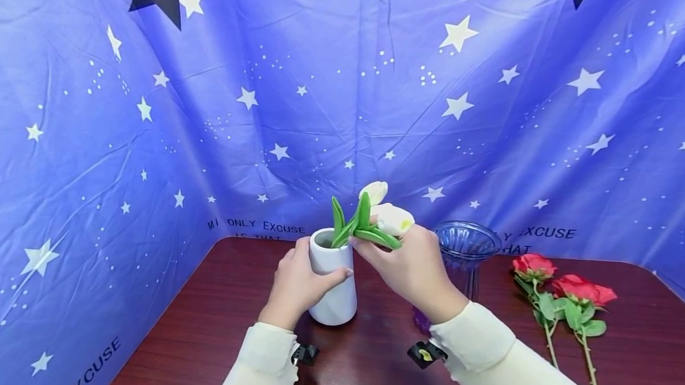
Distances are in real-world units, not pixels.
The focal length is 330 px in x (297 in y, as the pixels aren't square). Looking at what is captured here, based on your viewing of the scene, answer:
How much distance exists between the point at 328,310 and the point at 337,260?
12.5cm

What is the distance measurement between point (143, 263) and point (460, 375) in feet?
1.658

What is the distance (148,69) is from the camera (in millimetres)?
571

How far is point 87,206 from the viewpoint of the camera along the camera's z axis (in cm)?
39.1

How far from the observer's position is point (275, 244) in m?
0.853

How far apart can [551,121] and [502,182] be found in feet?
0.494

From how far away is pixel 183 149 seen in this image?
673mm

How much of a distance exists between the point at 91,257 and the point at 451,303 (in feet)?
1.521

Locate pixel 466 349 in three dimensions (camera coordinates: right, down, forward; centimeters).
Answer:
(12.4, 17.6, 33.2)

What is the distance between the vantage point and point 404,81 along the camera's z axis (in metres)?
0.586

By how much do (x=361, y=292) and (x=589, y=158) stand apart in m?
0.511

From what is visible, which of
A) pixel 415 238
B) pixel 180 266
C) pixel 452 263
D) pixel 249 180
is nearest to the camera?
pixel 415 238

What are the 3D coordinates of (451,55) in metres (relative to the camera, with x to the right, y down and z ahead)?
(0.171, -0.243, 0.562)

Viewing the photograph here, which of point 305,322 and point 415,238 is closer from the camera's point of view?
point 415,238

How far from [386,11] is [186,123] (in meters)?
0.430

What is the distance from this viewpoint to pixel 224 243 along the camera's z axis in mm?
839

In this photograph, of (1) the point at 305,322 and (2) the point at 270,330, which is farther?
(1) the point at 305,322

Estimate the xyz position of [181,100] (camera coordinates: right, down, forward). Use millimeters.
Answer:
(-315, -202, 618)

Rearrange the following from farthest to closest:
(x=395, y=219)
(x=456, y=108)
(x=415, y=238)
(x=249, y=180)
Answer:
(x=249, y=180) > (x=456, y=108) > (x=415, y=238) > (x=395, y=219)

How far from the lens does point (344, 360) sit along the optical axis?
1.761 feet

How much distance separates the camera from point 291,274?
1.549 feet

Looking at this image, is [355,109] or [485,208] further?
[485,208]

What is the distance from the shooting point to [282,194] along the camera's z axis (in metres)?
0.760
